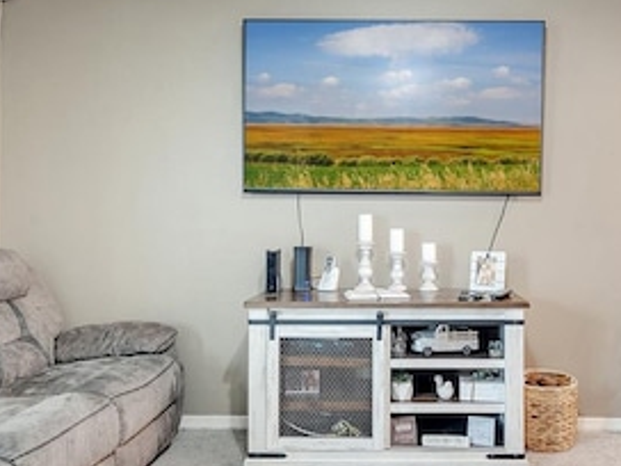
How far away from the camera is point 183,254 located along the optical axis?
3708 millimetres

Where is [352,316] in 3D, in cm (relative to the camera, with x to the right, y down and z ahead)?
(23, 41, 295)

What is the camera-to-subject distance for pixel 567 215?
131 inches

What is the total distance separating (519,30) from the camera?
328 centimetres

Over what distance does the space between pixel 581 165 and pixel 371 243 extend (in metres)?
1.33

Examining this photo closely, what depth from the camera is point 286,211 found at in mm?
3599

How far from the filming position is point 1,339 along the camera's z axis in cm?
308

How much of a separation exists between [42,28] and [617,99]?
136 inches

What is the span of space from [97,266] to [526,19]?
2945mm

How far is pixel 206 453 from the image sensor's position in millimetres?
3247

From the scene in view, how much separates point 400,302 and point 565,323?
3.77 ft

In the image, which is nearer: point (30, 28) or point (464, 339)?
point (464, 339)

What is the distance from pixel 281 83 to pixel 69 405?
78.4 inches

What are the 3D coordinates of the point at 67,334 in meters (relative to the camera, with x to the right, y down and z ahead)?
(-1.25, 0.53, 3.41)

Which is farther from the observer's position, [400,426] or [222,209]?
[222,209]

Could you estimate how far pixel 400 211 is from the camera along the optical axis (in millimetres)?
3491

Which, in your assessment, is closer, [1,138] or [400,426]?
[400,426]

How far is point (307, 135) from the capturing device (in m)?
3.52

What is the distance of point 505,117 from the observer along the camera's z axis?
333cm

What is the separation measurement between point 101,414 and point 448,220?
202 cm

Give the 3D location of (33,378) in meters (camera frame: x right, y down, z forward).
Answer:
(-1.24, 0.66, 3.01)
